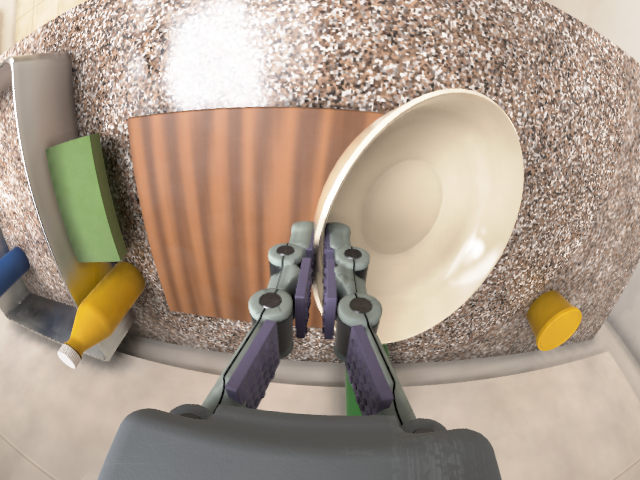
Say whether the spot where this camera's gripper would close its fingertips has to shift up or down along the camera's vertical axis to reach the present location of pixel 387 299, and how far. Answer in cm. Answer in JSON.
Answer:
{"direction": "down", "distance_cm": 3.9}

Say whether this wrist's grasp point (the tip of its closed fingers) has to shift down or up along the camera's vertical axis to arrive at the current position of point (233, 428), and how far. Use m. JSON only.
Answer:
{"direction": "down", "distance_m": 0.027}

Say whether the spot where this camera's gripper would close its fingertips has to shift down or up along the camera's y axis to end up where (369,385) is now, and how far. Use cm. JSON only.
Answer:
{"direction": "down", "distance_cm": 3.1}

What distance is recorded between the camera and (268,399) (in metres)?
0.41

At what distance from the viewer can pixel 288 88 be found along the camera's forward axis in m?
0.28

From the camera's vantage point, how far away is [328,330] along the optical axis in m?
0.10

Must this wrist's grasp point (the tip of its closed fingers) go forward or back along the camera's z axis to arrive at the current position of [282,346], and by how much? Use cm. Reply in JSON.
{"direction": "back", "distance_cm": 4.3}

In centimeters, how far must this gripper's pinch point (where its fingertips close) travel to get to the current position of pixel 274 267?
2.8

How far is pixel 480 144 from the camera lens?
0.590 feet

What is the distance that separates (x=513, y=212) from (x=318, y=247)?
0.564 ft

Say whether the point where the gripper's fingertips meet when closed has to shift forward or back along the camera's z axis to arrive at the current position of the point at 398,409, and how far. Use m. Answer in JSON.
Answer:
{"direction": "back", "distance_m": 0.073}

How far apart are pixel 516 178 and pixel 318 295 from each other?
17.2 cm

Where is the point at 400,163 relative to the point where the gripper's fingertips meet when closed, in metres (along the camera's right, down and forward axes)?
(0.054, -0.059, 0.042)

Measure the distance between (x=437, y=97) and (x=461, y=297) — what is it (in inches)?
6.68

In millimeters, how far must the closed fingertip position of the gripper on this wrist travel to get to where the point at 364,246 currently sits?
70

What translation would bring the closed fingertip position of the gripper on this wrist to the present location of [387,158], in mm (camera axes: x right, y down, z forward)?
(43, -60, 32)

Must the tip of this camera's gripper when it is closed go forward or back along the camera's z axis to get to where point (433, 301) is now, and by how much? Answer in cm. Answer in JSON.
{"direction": "forward", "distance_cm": 8.8}

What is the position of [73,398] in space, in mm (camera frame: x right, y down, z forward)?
(-450, 289, 330)

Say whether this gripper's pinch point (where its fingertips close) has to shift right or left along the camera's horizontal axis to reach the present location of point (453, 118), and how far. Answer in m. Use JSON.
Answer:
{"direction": "right", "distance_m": 0.087}

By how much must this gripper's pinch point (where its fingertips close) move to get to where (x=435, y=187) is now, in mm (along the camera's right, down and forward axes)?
(88, -49, 65)
